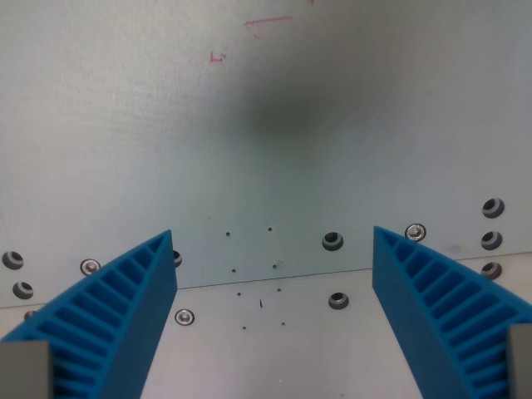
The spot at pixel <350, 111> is 0 millimeters above the tabletop.
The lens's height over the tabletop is 385 millimeters.
